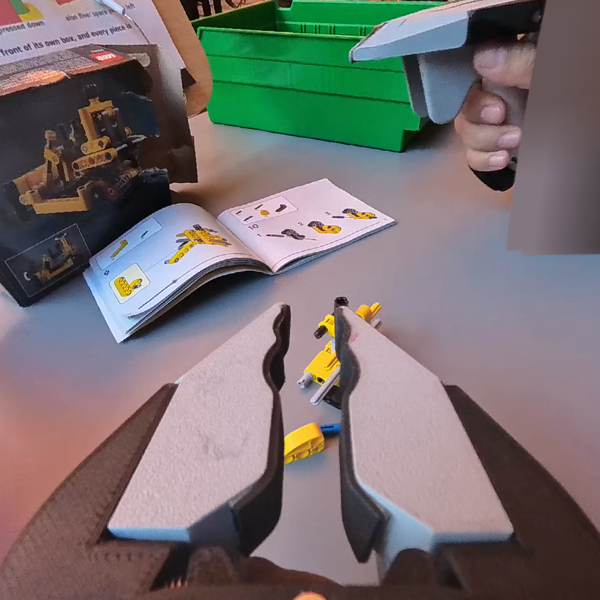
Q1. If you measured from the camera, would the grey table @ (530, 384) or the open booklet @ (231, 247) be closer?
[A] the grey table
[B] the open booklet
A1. A

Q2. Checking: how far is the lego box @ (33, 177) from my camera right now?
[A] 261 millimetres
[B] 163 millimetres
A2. A

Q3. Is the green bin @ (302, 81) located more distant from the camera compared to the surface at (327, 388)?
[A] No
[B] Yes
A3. B

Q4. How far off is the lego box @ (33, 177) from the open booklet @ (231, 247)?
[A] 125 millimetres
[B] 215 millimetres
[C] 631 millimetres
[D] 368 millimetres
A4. A

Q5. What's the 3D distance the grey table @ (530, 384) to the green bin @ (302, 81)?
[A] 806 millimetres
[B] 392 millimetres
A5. B

